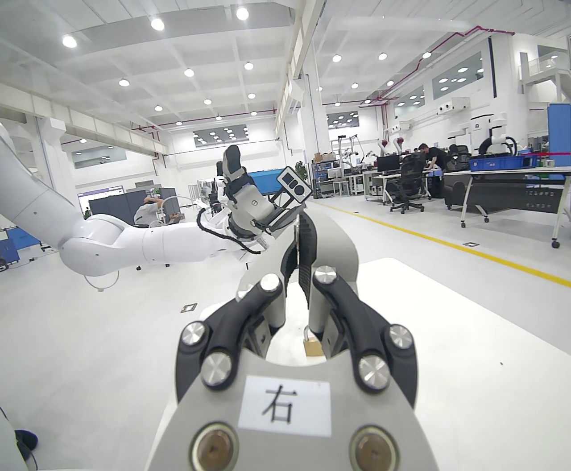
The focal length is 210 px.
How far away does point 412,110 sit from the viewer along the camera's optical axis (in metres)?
6.648

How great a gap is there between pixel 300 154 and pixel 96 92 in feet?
18.032

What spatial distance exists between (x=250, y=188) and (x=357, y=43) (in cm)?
606.3

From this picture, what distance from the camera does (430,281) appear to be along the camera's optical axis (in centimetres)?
51.0

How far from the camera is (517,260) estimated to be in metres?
1.784

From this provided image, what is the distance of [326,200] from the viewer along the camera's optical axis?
6793 mm

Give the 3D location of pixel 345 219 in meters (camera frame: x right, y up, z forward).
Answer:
(1.173, 0.069, 4.572)

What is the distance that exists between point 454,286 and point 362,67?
20.129 ft

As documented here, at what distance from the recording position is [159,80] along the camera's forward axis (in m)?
4.733

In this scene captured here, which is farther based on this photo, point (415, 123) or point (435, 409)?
point (415, 123)

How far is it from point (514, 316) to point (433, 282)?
133.0 cm

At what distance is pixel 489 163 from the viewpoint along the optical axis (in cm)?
238.4

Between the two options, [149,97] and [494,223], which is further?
[149,97]

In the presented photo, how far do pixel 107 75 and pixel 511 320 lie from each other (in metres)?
7.030

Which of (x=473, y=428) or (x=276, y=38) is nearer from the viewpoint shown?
(x=473, y=428)

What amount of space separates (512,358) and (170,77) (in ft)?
21.214

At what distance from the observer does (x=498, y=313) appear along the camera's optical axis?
1.275 metres

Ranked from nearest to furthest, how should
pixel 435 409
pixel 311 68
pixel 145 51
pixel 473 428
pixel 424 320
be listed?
1. pixel 473 428
2. pixel 435 409
3. pixel 424 320
4. pixel 145 51
5. pixel 311 68

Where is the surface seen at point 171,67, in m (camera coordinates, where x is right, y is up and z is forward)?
(-2.605, 3.371, 4.414)

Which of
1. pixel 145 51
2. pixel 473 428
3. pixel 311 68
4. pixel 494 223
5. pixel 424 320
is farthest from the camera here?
pixel 311 68

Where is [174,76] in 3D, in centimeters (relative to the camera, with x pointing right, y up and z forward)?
(-268.6, 334.6, 470.7)

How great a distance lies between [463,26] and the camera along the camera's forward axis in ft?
13.432

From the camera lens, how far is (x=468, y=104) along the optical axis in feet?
17.371
